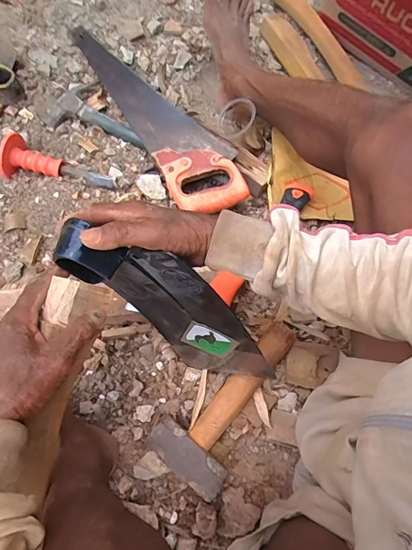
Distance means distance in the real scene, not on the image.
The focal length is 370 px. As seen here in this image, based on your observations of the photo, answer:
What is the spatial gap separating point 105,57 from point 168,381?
60.3 cm

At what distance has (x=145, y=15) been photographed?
75.9 cm

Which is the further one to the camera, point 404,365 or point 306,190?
point 306,190

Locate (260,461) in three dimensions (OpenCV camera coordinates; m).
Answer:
(0.074, 0.255, 0.508)

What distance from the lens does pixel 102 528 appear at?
0.256m

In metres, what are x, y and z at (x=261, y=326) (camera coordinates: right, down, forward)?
(0.087, 0.081, 0.580)

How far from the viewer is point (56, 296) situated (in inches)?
13.27

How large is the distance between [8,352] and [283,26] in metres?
0.772

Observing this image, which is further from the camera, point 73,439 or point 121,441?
point 121,441

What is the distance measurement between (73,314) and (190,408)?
9.98 inches

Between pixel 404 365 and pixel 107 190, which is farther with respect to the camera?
pixel 107 190

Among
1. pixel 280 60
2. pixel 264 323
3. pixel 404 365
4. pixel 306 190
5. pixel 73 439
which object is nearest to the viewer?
pixel 404 365

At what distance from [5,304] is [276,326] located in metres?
0.380

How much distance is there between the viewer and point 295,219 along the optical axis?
0.352m

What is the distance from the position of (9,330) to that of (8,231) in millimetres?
336

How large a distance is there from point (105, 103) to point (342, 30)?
19.54 inches

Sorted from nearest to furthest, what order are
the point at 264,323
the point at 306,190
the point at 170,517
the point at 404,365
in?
the point at 404,365, the point at 170,517, the point at 264,323, the point at 306,190

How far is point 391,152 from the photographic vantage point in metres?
0.390

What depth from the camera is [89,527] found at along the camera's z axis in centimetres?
25.9

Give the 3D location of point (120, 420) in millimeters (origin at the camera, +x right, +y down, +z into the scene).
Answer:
(-116, 197, 504)

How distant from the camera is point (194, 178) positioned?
2.015 ft

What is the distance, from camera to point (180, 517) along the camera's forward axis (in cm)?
46.6

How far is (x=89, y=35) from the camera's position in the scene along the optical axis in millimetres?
733
